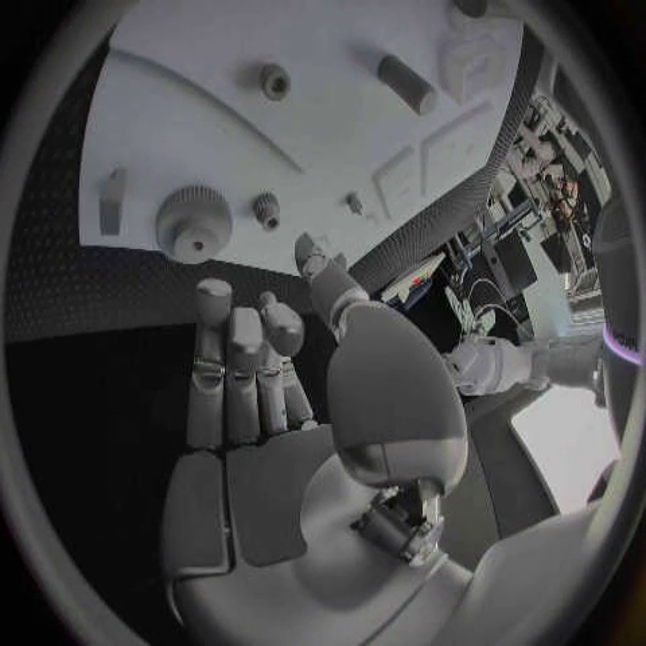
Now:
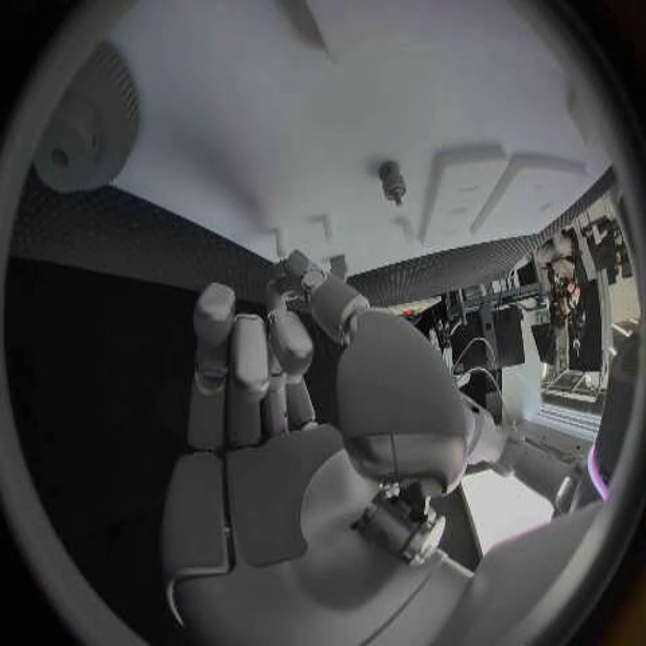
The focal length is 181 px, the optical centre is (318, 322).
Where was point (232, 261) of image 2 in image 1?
[271, 283]
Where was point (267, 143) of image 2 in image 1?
[290, 211]
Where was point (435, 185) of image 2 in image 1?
[382, 186]
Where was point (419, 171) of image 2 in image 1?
[370, 185]
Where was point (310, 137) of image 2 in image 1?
[309, 200]
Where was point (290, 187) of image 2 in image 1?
[303, 226]
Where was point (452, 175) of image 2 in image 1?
[389, 177]
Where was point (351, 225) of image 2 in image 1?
[342, 230]
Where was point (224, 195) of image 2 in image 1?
[269, 243]
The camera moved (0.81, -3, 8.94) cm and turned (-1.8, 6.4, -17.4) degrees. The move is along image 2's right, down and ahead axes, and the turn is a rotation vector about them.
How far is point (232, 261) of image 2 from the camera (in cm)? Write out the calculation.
Same point in image 1: (271, 283)
Lens distortion: too large to triangulate
Depth ≈ 18.1 cm
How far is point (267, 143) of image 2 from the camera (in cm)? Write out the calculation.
Same point in image 1: (290, 211)
Lens distortion: too large to triangulate
Depth ≈ 7.0 cm
